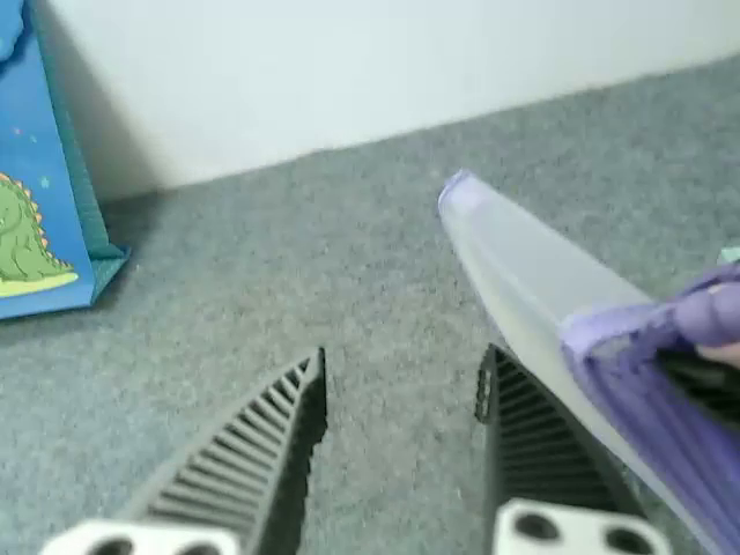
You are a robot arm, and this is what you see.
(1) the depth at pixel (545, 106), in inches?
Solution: Roughly 19.7 in from the viewpoint.
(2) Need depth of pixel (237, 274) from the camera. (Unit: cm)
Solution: Depth: 44.9 cm.
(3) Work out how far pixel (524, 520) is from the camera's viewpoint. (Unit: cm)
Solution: Roughly 7.6 cm from the viewpoint.
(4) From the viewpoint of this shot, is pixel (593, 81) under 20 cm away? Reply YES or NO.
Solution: NO
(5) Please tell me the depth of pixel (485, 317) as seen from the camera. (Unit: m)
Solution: It's roughly 0.362 m from the lens.
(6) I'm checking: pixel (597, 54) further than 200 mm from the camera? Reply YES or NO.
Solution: YES
